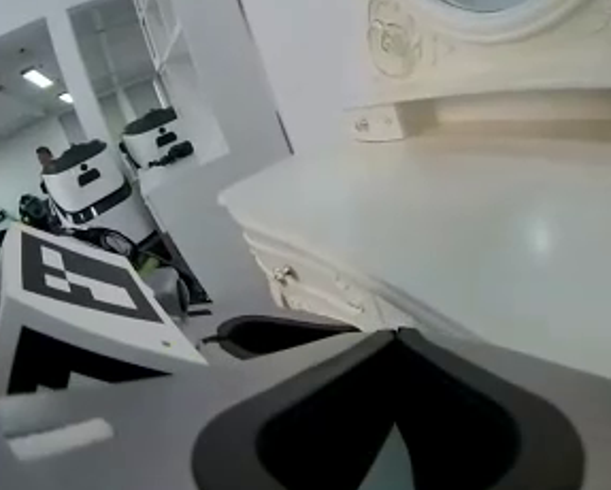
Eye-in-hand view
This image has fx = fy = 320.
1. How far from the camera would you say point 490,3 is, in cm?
36.2cm.
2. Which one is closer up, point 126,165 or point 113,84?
Going with point 126,165.
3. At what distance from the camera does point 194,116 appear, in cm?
169.2cm.
